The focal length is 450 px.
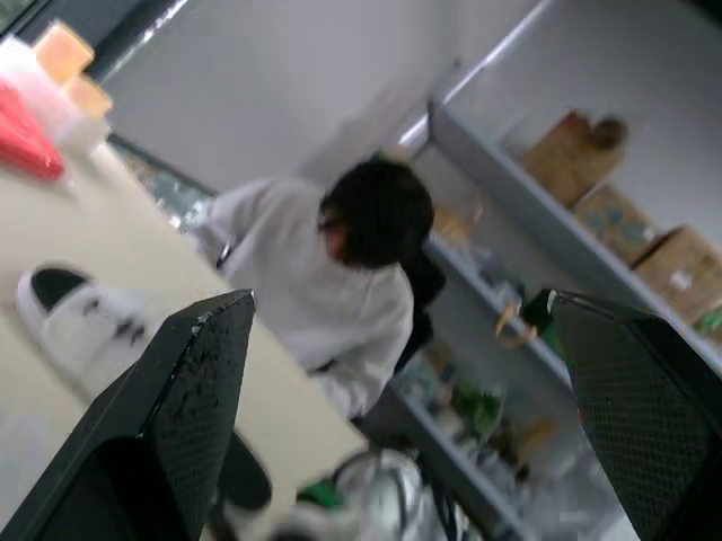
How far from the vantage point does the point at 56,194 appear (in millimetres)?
539

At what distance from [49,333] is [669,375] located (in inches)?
14.17

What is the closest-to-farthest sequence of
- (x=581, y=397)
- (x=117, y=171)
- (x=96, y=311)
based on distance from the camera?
(x=581, y=397), (x=96, y=311), (x=117, y=171)

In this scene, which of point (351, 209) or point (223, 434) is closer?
point (223, 434)

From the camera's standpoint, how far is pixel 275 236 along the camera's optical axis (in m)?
1.02

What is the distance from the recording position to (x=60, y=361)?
30.3cm

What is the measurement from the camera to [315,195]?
39.75 inches

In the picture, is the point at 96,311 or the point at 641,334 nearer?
the point at 641,334

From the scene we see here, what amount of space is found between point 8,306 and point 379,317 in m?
0.77

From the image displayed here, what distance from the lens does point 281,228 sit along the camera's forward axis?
101.7 centimetres

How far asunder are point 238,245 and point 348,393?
434 millimetres

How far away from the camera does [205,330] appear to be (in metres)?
0.07

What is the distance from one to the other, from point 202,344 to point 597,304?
7.5 centimetres

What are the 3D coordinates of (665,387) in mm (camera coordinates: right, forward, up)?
(45, 65, -18)

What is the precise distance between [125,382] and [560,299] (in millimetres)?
90

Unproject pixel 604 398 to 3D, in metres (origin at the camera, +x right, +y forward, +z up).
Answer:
(0.045, 0.082, -0.025)

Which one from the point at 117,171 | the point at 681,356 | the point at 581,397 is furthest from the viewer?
the point at 117,171

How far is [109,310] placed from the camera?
1.055 feet

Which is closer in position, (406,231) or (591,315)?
(591,315)

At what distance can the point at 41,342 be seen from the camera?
30.8 centimetres

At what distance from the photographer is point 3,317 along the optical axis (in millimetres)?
317

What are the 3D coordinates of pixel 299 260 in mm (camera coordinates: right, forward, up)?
(-143, 1005, 16)

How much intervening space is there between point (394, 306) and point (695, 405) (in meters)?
0.98
